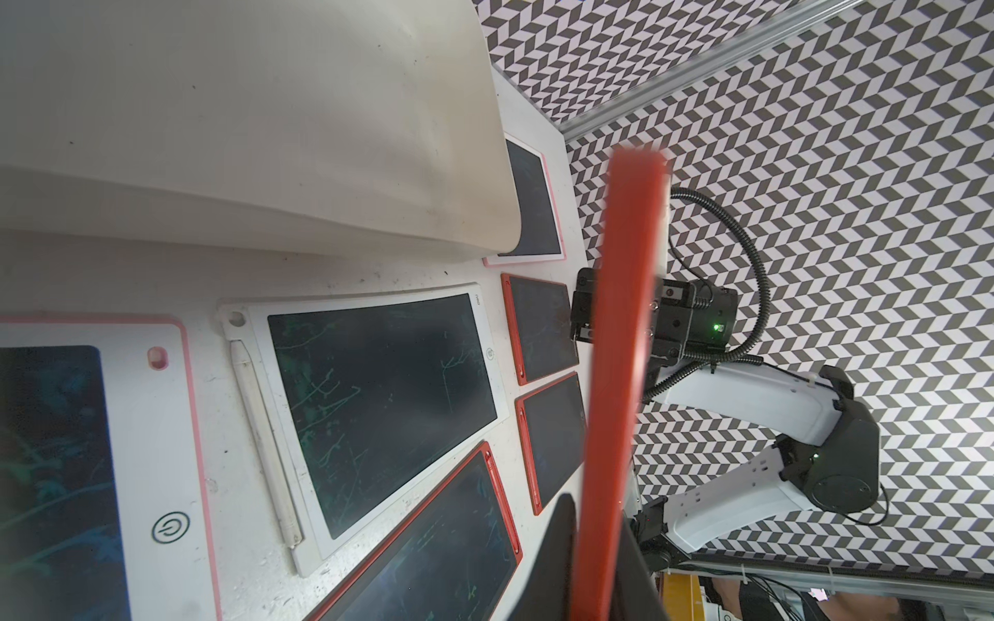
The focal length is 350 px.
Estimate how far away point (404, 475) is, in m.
0.291
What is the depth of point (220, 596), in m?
0.179
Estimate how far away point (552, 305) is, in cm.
58.6
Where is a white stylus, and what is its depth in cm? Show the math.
Position in the image: (265, 447)
Edge pixels: (235, 340), (295, 546)
Size in pixels = sqrt((295 - 235)^2 + (546 - 340)^2) = 215 px
Real size: about 12.3 cm
Distance from the camera = focal length * real size / size in pixels = 350 * 12.3 / 215 = 20.0 cm
